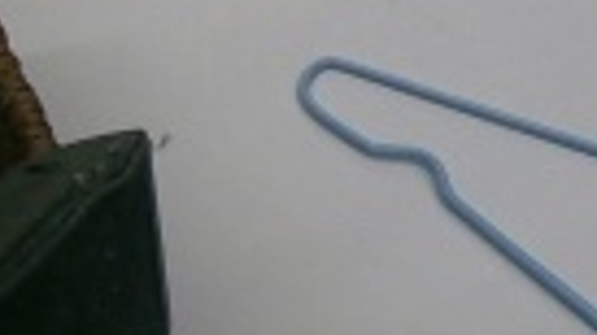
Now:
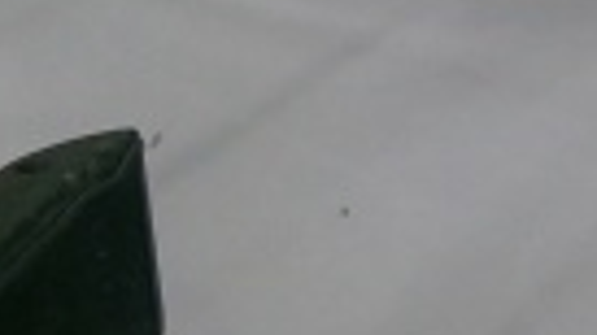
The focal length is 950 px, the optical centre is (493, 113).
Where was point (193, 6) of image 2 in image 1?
[542, 184]
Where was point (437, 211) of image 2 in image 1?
out of view
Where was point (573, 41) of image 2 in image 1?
out of view
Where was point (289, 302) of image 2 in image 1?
out of view
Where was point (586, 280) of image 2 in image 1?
out of view
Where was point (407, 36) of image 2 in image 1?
out of view
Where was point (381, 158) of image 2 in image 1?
out of view
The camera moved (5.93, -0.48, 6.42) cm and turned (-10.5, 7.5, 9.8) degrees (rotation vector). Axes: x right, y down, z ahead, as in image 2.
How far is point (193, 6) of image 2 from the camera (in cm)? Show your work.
Match in image 1: (542, 184)
Lens distortion: small
Without the rotation = (542, 184) rotated by (10.5, -7.5, -9.8) degrees = (414, 11)
Parallax in x = 414 - 193 = 221 px
Pixels from centre = 414 - 493 = -79 px
Depth = (focal length * move right - pixels from centre * move ahead) / parallax = (950 * 5.93 - (-79) * 6.42) / 221 = (5633.5 - (-507.18)) / 221 = 6140.68 / 221 = 27.8 cm
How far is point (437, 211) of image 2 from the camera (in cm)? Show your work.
Match in image 1: out of view, so can't triangulate
Estimated depth ~ 23.7 cm
